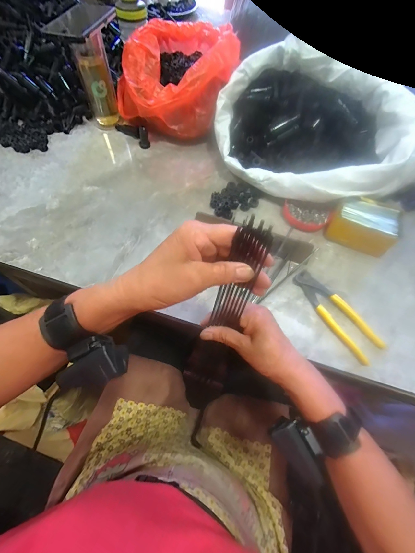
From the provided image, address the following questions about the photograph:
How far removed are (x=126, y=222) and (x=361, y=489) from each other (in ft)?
1.645

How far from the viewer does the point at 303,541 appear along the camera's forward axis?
856mm

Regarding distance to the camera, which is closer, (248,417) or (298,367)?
(298,367)

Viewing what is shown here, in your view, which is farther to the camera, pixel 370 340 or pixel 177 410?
pixel 177 410

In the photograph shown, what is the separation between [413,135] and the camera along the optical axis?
411 mm

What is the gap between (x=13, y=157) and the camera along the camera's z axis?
56.0 centimetres

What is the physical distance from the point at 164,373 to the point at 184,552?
310 millimetres

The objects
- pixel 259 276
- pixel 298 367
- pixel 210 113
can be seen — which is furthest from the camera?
pixel 210 113

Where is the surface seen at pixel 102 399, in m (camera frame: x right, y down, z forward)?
(-0.203, 0.237, 0.492)

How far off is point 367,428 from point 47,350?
91.2cm

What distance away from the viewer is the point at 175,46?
0.664 meters

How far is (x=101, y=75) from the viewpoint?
1.755ft

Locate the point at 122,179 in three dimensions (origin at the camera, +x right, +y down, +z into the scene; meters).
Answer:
(-0.179, -0.205, 0.540)

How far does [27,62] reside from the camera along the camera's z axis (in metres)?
0.612

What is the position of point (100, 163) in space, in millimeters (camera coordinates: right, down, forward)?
(-235, -248, 562)

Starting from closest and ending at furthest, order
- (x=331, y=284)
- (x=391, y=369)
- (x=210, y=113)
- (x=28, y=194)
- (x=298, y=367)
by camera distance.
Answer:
1. (x=298, y=367)
2. (x=391, y=369)
3. (x=331, y=284)
4. (x=28, y=194)
5. (x=210, y=113)

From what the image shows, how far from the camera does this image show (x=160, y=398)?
490mm

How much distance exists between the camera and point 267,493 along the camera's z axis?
1.312ft

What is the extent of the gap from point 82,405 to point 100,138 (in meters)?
0.645

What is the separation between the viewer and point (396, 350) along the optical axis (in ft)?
1.306

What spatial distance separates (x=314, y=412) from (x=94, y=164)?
61.0 centimetres

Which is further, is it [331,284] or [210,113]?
[210,113]

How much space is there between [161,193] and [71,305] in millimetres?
353
